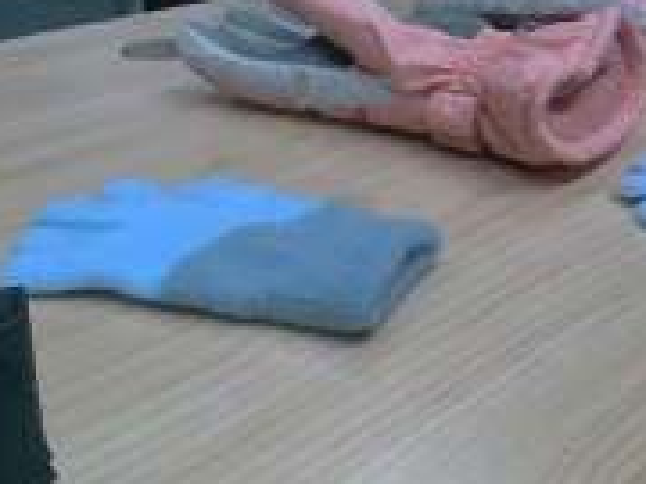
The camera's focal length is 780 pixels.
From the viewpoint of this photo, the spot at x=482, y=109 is 305 mm away.
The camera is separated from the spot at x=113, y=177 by 321 mm.
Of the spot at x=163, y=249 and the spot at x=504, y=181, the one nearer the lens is the spot at x=163, y=249.
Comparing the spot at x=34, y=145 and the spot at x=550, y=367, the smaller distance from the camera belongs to the spot at x=550, y=367.
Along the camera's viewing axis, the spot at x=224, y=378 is 206 mm out.
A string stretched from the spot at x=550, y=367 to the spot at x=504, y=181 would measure 117 mm.
